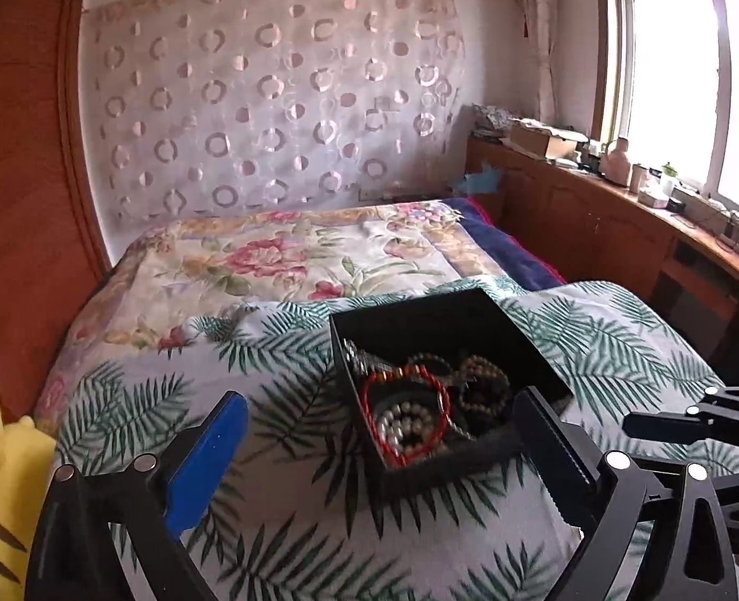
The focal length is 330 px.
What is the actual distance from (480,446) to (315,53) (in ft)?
6.562

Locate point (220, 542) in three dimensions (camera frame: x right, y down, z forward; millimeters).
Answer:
(-92, 147, 146)

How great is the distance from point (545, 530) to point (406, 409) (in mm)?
132

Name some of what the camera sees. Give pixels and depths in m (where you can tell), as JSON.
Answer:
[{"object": "wooden cabinet", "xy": [624, 223], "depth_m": 1.043}, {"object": "floral quilt", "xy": [296, 261], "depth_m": 1.003}, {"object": "black open box", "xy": [532, 358], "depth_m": 0.209}, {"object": "red cord bracelet", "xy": [406, 416]}]

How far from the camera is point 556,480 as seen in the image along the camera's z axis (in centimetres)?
7.1

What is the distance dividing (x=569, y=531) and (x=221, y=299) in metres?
0.870

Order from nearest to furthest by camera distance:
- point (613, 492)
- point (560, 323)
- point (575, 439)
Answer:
point (613, 492) < point (575, 439) < point (560, 323)

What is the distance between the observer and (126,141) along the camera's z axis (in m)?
1.388

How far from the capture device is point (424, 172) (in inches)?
79.82

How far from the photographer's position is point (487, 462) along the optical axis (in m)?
0.180

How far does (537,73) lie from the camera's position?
149.7 centimetres

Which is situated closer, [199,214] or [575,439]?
[575,439]

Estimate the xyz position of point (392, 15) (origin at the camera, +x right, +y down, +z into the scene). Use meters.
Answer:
(0.118, -1.675, 1.407)

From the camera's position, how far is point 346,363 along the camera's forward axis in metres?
0.199

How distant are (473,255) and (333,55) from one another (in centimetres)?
143.2

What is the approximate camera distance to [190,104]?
142.1 cm

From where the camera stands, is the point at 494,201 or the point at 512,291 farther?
the point at 494,201

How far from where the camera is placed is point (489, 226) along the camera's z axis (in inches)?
48.60
